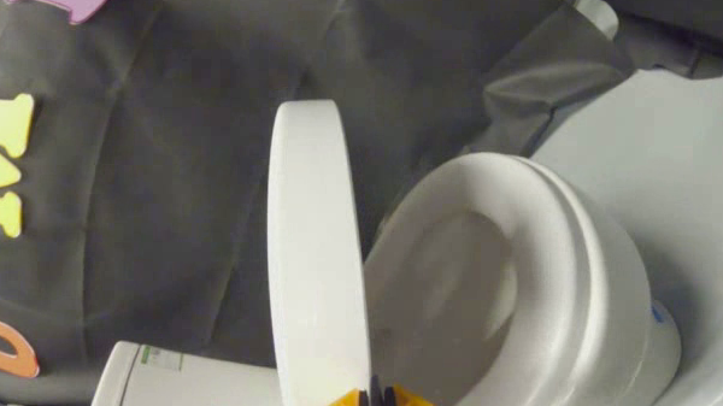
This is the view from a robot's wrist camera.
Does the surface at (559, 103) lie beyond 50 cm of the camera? yes
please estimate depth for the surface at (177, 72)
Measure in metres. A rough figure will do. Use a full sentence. The depth of the surface at (177, 72) is 0.77 m.
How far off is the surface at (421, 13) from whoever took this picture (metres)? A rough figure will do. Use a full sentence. The camera is separated from the surface at (421, 13) by 0.78 m.
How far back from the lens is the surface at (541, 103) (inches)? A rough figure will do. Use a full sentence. The distance between the lens and the surface at (541, 103) is 34 in.
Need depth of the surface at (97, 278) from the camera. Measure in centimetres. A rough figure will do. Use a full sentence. Looking through the camera, the surface at (97, 278) is about 83 cm away.
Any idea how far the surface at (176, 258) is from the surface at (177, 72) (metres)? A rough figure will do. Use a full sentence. A string stretched from the surface at (176, 258) to the surface at (177, 72) would measure 0.52 m.
